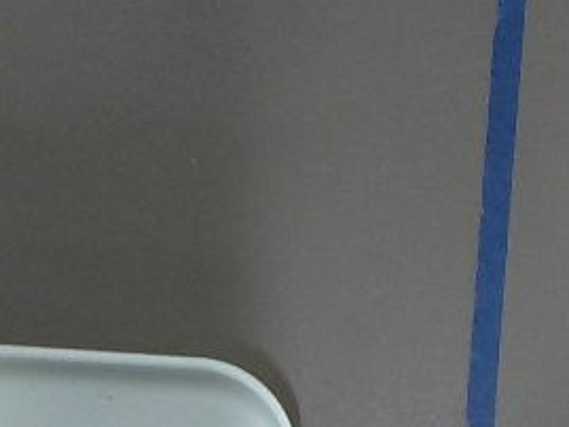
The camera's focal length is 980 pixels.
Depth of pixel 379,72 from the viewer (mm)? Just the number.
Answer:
321
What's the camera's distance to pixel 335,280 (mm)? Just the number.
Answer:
331
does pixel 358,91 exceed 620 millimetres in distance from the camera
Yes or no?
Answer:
No
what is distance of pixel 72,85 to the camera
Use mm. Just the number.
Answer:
331
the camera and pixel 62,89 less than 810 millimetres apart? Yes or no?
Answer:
Yes
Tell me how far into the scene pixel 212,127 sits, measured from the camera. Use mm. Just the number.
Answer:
328
